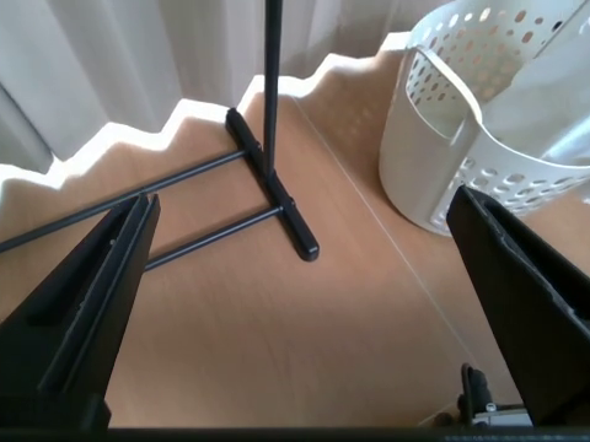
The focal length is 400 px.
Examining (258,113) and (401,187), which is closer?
(401,187)

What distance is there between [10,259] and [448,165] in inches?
32.59

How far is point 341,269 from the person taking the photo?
31.93 inches

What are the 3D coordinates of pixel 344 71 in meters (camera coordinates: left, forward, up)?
(-0.132, 1.071, 0.394)

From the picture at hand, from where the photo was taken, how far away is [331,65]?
1.072 meters

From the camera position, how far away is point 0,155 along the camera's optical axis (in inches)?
29.56

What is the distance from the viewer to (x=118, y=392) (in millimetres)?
675

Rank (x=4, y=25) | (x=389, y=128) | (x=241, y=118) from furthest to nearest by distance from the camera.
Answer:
(x=241, y=118) → (x=389, y=128) → (x=4, y=25)

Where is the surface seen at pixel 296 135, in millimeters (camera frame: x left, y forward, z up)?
(-5, 961, 203)

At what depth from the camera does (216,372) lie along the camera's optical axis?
2.307 feet

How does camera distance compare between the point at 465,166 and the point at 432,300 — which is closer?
the point at 465,166

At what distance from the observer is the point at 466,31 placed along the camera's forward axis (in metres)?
0.777

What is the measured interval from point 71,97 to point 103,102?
0.071 metres

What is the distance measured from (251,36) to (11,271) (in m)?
0.682

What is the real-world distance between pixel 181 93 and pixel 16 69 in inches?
13.60

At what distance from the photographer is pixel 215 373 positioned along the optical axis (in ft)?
2.303

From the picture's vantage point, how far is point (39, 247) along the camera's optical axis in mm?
782

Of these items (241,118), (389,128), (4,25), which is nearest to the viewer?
(4,25)

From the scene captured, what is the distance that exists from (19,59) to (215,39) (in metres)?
0.346

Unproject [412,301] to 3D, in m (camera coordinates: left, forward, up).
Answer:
(-0.228, 0.791, -0.157)

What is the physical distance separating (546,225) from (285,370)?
0.638m

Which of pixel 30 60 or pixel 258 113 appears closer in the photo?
pixel 30 60

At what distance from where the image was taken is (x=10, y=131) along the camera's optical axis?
2.327 ft
